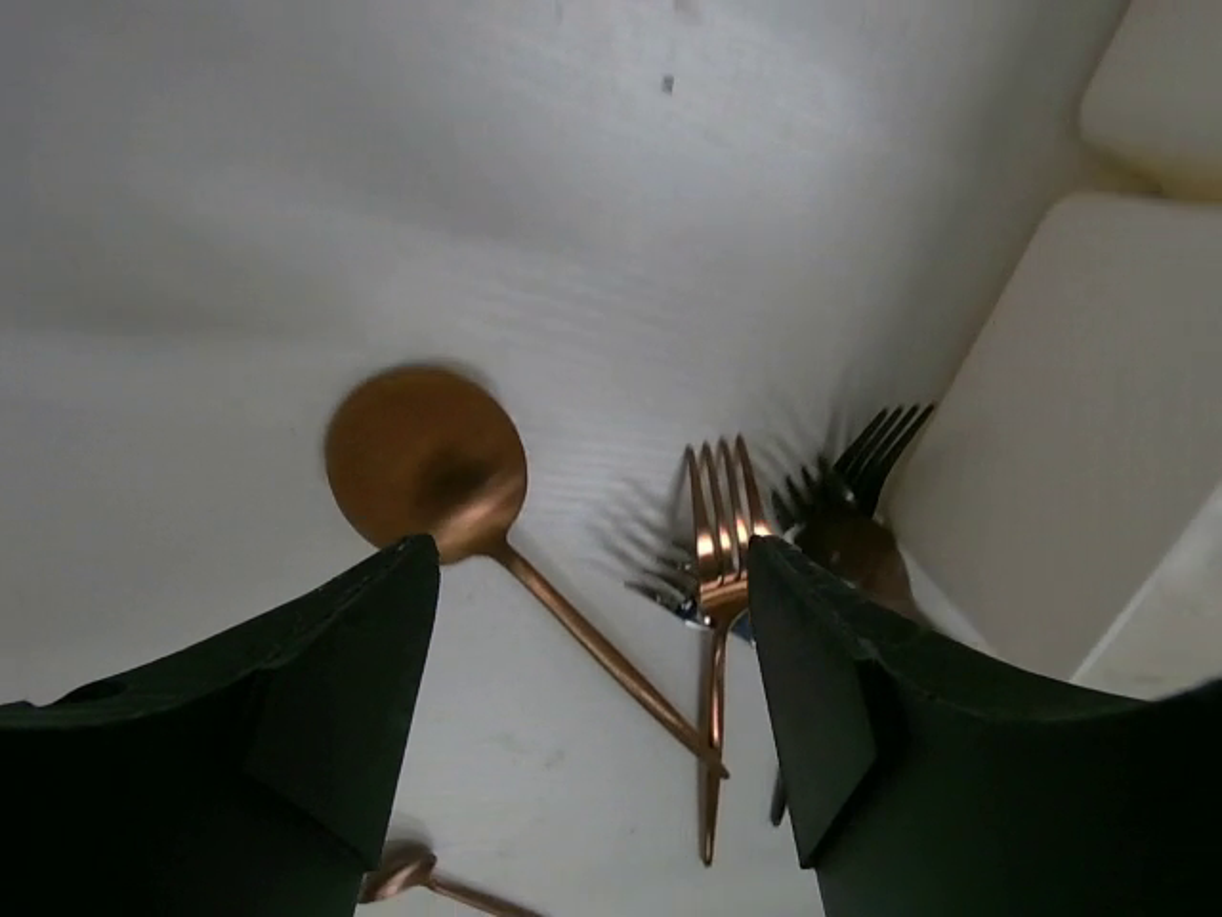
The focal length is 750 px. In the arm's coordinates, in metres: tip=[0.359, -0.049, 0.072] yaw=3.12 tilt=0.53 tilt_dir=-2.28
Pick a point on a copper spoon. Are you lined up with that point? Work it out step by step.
Copper spoon: pixel (426, 457)
Going straight down, the gripper lands at: (520, 437)
Gap right in the image ≈ -0.025 m
Gap up in the image ≈ 0.000 m
Image right, in the arm's axes = (cos(yaw), sin(yaw)) = (cos(3.12), sin(3.12)) = (-1.000, 0.022)
Image up, in the arm's axes = (-sin(yaw), cos(yaw)) = (-0.022, -1.000)
Move = gap right * image right + gap up * image up = -0.025 * (-1.000, 0.022) + 0.000 * (-0.022, -1.000) = (0.025, -0.001) m
New position = tip + move = (0.359, -0.049) + (0.025, -0.001) = (0.384, -0.050) m
Distance to move = sqrt(0.025^2 + (-0.001)^2) = 0.025 m
Lined up (within 0.02 m)? 0.025 >= 0.02, so no
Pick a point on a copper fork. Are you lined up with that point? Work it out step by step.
Copper fork: pixel (722, 535)
Going straight down, the gripper lands at: (520, 437)
Gap right in the image ≈ 0.061 m
Gap up in the image ≈ -0.044 m
Image right, in the arm's axes = (cos(yaw), sin(yaw)) = (cos(3.12), sin(3.12)) = (-1.000, 0.022)
Image up, in the arm's axes = (-sin(yaw), cos(yaw)) = (-0.022, -1.000)
Move = gap right * image right + gap up * image up = 0.061 * (-1.000, 0.022) + (-0.044) * (-0.022, -1.000) = (-0.060, 0.045) m
New position = tip + move = (0.359, -0.049) + (-0.060, 0.045) = (0.299, -0.004) m
Distance to move = sqrt((-0.060)^2 + 0.045^2) = 0.075 m
Lined up (within 0.02 m)? 0.075 >= 0.02, so no
